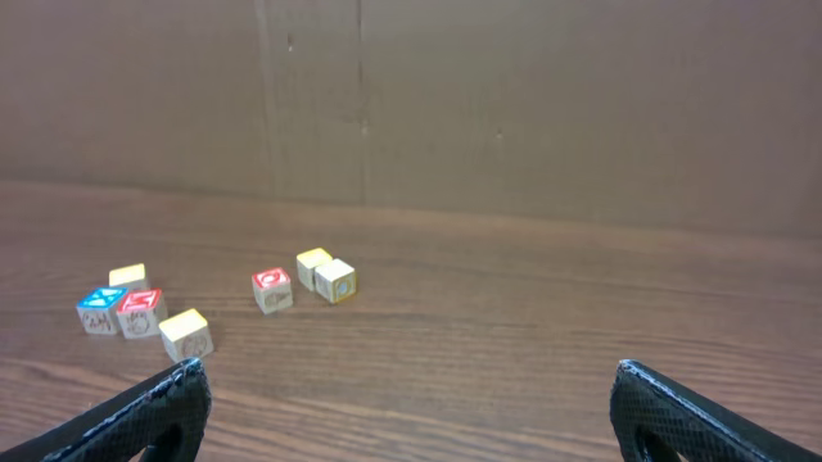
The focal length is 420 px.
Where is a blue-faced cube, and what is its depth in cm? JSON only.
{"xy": [98, 307], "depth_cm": 36.3}
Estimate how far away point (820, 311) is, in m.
0.419
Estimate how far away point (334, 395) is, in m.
0.318
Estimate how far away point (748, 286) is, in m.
0.456
